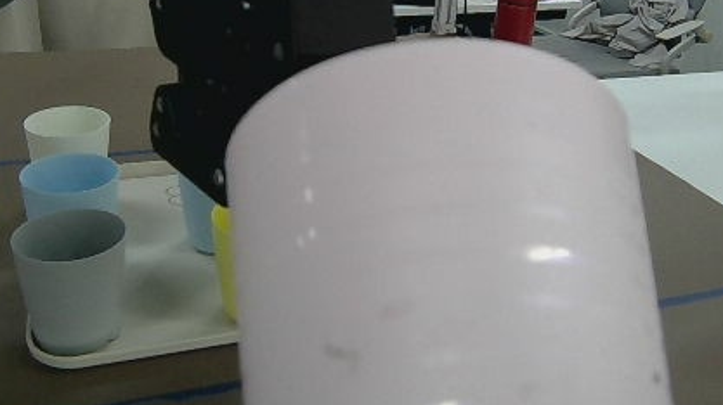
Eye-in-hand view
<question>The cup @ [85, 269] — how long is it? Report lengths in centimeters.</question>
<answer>I'd put the cup @ [85, 269] at 10.0 cm.</answer>
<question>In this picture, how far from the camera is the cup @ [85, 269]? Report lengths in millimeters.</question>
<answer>The camera is 536 mm from the cup @ [85, 269].</answer>
